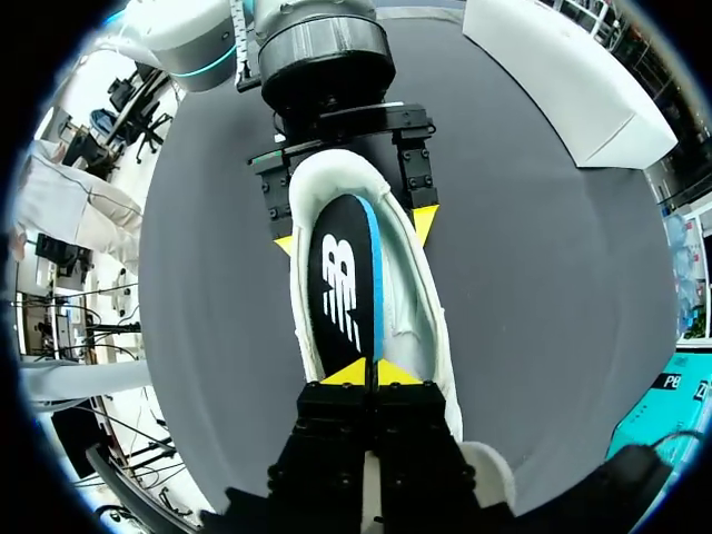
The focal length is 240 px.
**farther from camera: pixel (x=514, y=96) or pixel (x=229, y=428)? Tell me briefly.**
Probably pixel (x=514, y=96).

**Estimate depth: pixel (x=415, y=82). No need to be exact. Answer in a sentence.**
The camera is 23 cm from pixel (x=415, y=82).

**Tell me the distance from the viewpoint to pixel (x=537, y=361). No need to be exact. Answer in a sentence.**
I'd estimate 18 cm.

**Could you estimate how far pixel (x=272, y=298) is from the camera? No need to be exact. Answer in a sentence.**
I'd say 21 cm.

**What's the depth to pixel (x=194, y=384)? No need to be exact. Answer in a sentence.**
Its depth is about 20 cm.

**From this vantage point, how far off is pixel (x=184, y=315)? No need to be exact. Answer in a sentence.**
That's 22 cm.

